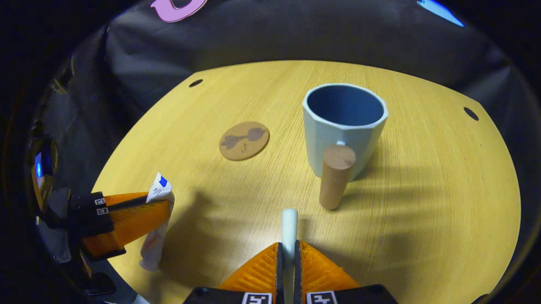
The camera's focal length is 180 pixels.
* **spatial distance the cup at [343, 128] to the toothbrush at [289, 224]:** 0.099m
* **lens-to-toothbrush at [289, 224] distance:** 0.134m
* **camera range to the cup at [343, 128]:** 0.124m
